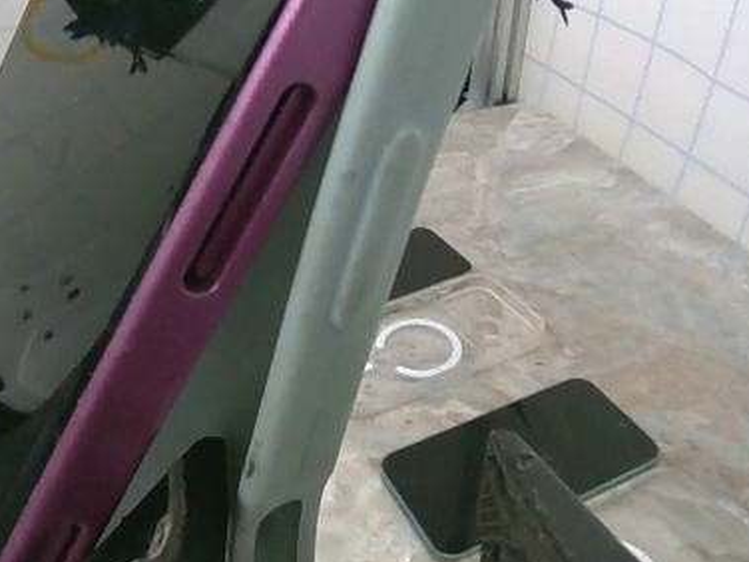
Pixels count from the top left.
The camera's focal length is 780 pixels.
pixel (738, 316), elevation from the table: 0.0 cm.
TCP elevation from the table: 27.0 cm.
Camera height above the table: 34.8 cm.
